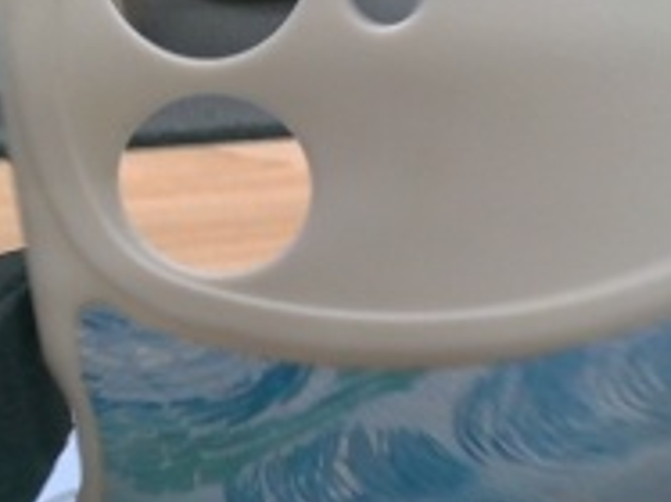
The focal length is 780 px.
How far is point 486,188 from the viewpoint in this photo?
0.07 m

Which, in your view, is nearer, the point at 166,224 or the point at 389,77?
the point at 389,77

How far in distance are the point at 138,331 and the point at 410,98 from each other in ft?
0.11

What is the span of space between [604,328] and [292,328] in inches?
1.17

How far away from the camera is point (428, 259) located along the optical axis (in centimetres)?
7.1

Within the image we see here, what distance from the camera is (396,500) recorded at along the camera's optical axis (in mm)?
79

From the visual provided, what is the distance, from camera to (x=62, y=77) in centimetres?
6.4

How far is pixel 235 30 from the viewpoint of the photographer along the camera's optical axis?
5.192ft

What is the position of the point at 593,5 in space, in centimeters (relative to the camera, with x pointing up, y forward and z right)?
(2.0, 6.3, 2.1)

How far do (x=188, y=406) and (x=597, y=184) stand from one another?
0.141 feet

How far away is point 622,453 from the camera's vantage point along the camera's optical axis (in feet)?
0.26

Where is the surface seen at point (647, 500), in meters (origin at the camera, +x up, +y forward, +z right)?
(-0.026, 0.083, 0.033)

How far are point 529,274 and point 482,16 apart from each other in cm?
2.4

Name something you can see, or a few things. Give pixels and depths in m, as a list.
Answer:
- phone case (407, 252): 0.071 m

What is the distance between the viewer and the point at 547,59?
64 mm

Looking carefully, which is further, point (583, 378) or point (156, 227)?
point (156, 227)

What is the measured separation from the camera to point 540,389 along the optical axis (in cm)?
7.6

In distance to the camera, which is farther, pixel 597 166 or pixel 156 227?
pixel 156 227
